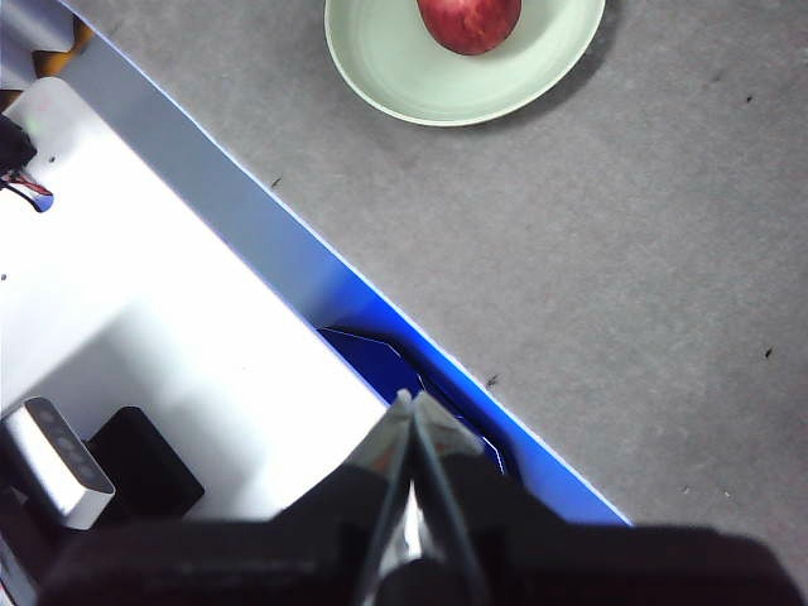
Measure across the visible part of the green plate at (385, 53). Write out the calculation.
Real span: about 17.0 cm
Opposite edges: (336, 63), (575, 63)
Span in pixels = 575 - 336 = 239 px
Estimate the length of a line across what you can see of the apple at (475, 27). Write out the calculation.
Real span: about 5.8 cm
Opposite edges: (427, 27), (513, 27)
Span in pixels = 513 - 427 = 86 px
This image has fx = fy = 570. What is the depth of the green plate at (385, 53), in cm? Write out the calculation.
Depth = focal length * real span / span in pixels = 570 * 17.0 / 239 = 40.5 cm
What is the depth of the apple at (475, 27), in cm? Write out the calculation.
Depth = focal length * real span / span in pixels = 570 * 5.8 / 86 = 38.4 cm
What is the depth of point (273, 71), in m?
0.454
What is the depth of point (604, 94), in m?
0.395
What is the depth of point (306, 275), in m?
1.279
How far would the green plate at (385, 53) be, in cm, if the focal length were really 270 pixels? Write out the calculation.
Depth = focal length * real span / span in pixels = 270 * 17.0 / 239 = 19.2 cm
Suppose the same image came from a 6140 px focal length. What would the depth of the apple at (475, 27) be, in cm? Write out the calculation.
Depth = focal length * real span / span in pixels = 6140 * 5.8 / 86 = 414.1 cm
